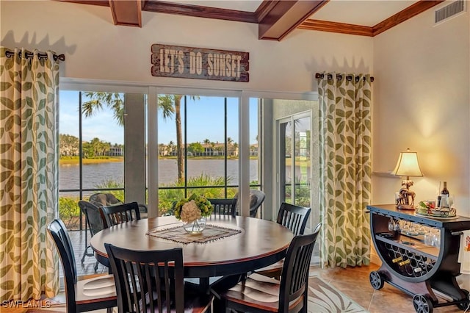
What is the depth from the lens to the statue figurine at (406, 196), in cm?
337.1
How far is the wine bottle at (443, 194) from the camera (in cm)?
287.9
